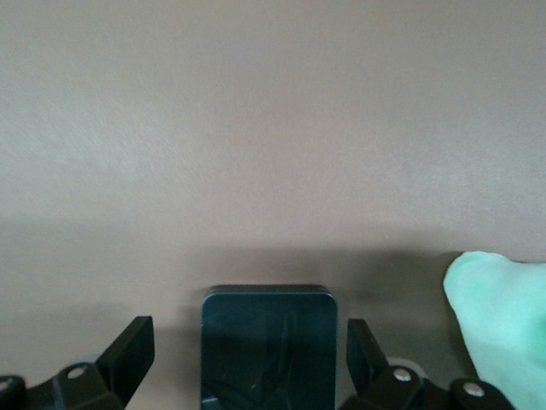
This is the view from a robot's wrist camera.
the point at (490,149) observed depth (mm) = 200
estimated depth of the black phone at (268,350) (mm) = 175
the point at (444,158) z distance from camera (mm) = 198
the point at (160,294) to the point at (339,333) dist (mm) = 106
